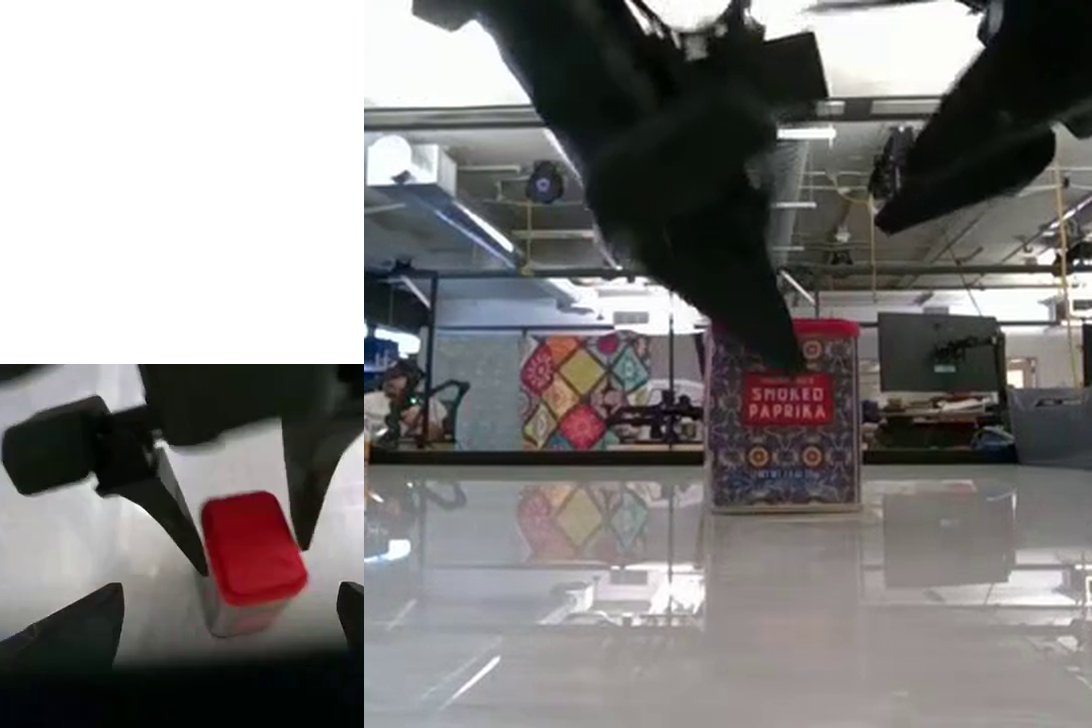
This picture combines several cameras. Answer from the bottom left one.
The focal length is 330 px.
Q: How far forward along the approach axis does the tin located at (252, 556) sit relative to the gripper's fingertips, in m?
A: 0.055 m.
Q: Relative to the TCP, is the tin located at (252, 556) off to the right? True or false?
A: True.
